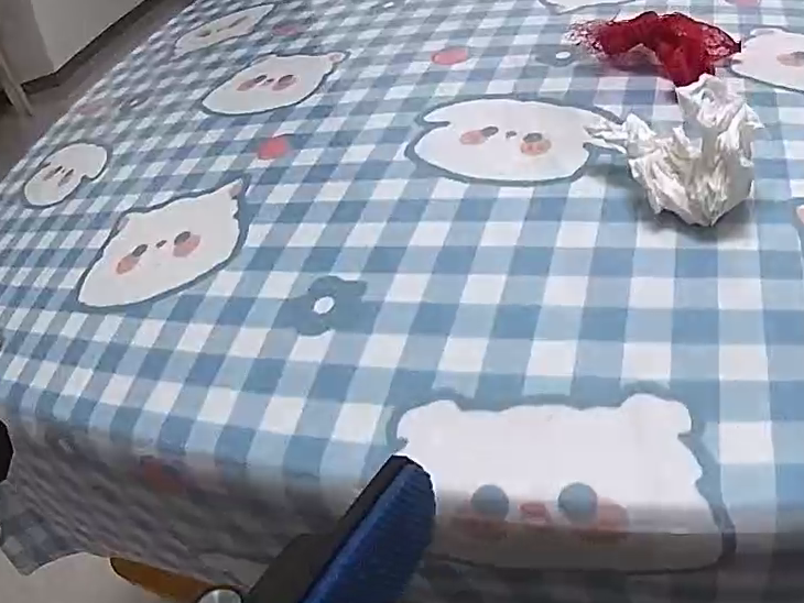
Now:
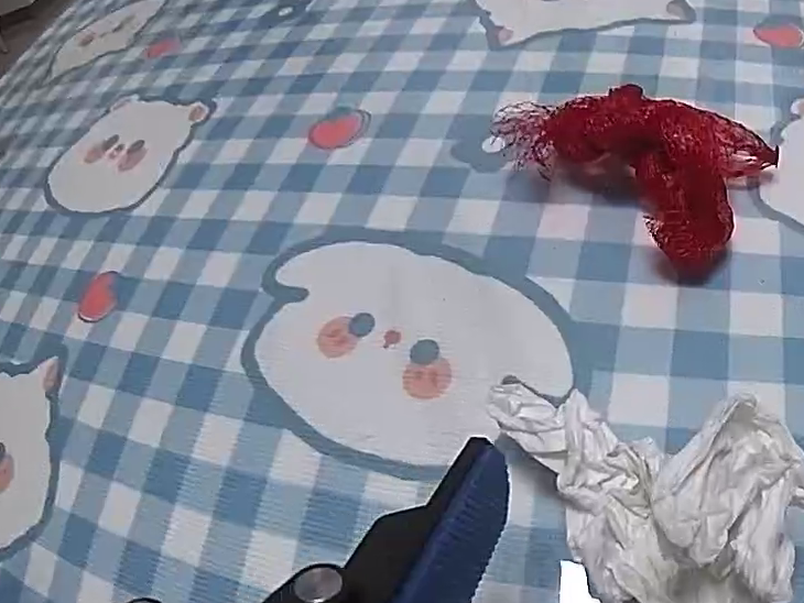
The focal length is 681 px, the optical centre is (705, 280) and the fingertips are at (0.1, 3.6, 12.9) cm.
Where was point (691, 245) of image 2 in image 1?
[691, 80]
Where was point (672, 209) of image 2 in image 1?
[679, 64]
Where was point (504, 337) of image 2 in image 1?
[583, 127]
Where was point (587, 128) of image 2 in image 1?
[625, 30]
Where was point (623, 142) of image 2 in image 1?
[648, 36]
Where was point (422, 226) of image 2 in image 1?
[522, 90]
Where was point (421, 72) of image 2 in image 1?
[505, 27]
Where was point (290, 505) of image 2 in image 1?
[446, 207]
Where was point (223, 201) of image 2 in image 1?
[372, 93]
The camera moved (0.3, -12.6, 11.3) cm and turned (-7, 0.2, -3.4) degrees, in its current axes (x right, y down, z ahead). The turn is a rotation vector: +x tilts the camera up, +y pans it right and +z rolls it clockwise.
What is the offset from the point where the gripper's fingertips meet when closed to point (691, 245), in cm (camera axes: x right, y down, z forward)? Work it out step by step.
Same point in image 1: (691, 80)
Lens distortion: small
Corrected for the turn = (691, 80) rotated by (7, -0.2, 3.4) degrees = (703, -15)
Disparity in y = -15 − 245 = -260 px
Pixels from centre = -15 − 280 = -295 px
Depth = (focal length × move down − pixels from centre × move ahead) / disparity = (681 × (-12.6) − (-295) × 11.3) / (-260) = (-8580.6 − (-3333.5)) / (-260) = -5247.1 / (-260) = 20.2 cm
Right of the camera = (x − centre x) × depth / focal length = (691 − 705) × 20.2 / 681 = -0.4 cm
Down from the camera = (y − centre y) × depth / focal length = (245 − 280) × 20.2 / 681 = -1.0 cm
Offset = (right, down, depth) − fingertips = (-0.4, -1.0, 20.2) − (0.1, 3.6, 12.9) = (-0.5, -4.6, 7.3) cm
Between the fingers? no
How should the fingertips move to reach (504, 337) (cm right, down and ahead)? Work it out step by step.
Same point in image 1: (583, 127)
Lens distortion: small
Corrected for the turn = (583, 127) rotated by (7, -0.2, 3.4) degrees = (588, 29)
Disparity in y = 29 − 337 = -308 px
Pixels from centre = 29 − 280 = -251 px
Depth = (focal length × move down − pixels from centre × move ahead) / disparity = (681 × (-12.6) − (-251) × 11.3) / (-308) = (-8580.6 − (-2836.3)) / (-308) = -5744.3 / (-308) = 18.7 cm
Right of the camera ≈ -5.7 cm
Down from the camera ≈ 1.6 cm
Offset = (right, down, depth) − fingertips = (-5.7, 1.6, 18.7) − (0.1, 3.6, 12.9) = (-5.8, -2.0, 5.8) cm
Between the fingers? no
